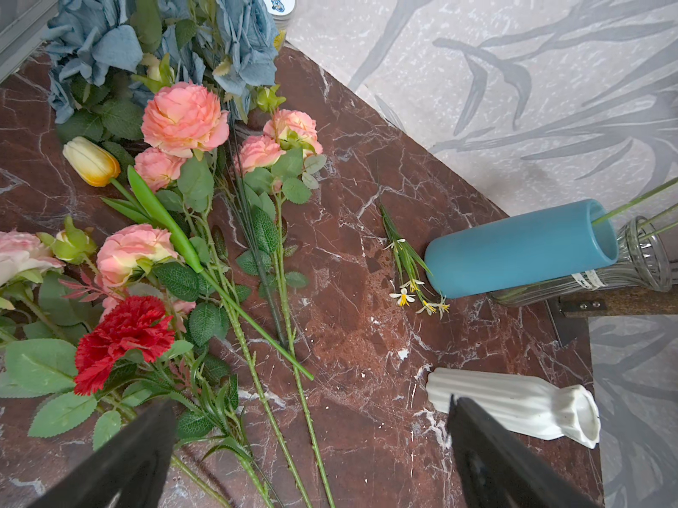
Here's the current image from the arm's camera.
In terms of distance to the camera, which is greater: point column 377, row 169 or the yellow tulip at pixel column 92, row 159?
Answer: Between point column 377, row 169 and the yellow tulip at pixel column 92, row 159, the object deeper in the scene is point column 377, row 169.
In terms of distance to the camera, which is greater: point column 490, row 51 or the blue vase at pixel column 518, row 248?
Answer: Between point column 490, row 51 and the blue vase at pixel column 518, row 248, the object deeper in the scene is point column 490, row 51.
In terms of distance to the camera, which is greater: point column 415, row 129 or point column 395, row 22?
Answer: Between point column 415, row 129 and point column 395, row 22, the object deeper in the scene is point column 415, row 129.
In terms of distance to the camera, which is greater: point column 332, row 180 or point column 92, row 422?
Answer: Between point column 332, row 180 and point column 92, row 422, the object deeper in the scene is point column 332, row 180.
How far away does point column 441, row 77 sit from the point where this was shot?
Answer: The z-distance from the camera to point column 441, row 77 is 48.6 centimetres.
